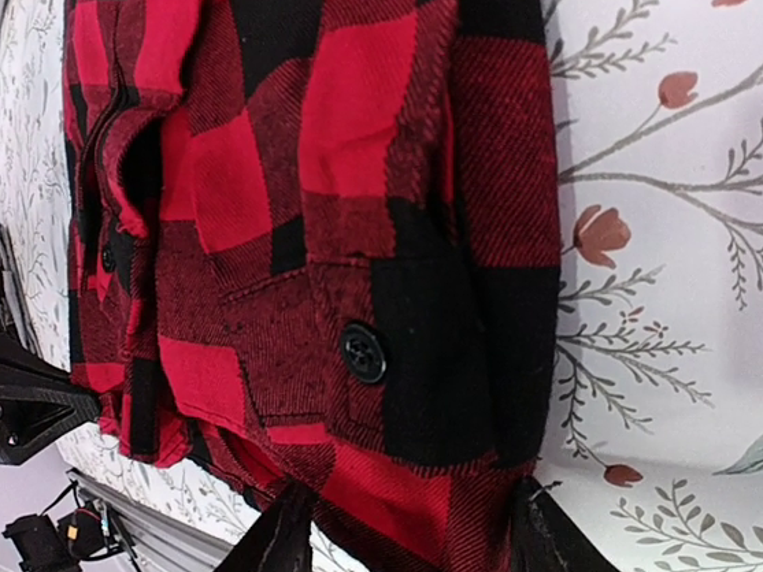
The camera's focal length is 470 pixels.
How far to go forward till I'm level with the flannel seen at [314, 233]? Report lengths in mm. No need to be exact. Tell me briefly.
22 mm along the approach axis.

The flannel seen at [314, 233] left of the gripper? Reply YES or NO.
YES

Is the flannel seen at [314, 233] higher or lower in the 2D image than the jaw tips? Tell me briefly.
In the 2D image, the flannel seen at [314, 233] appears higher than the jaw tips.

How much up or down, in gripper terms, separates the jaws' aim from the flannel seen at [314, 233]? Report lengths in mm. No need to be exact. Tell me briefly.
Estimate: 54 mm up.

